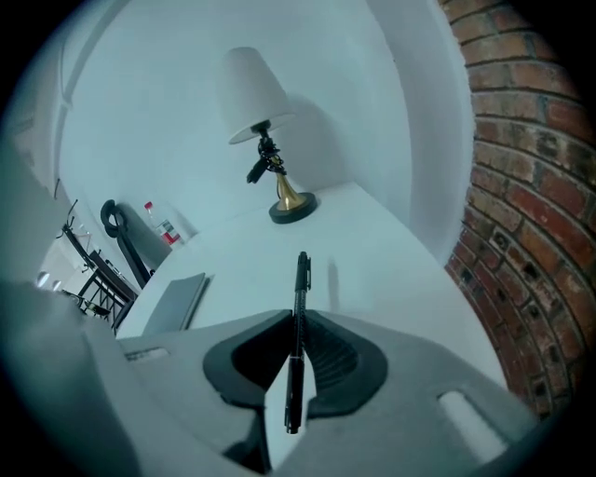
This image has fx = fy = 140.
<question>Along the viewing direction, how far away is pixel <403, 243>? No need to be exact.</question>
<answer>18 centimeters.</answer>
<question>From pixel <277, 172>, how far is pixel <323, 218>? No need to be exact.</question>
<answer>15 centimeters.</answer>
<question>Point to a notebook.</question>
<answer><176, 302></answer>
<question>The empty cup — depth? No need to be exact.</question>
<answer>I don't see the empty cup anywhere in the frame.</answer>
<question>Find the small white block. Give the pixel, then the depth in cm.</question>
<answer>I don't see the small white block anywhere in the frame.</answer>
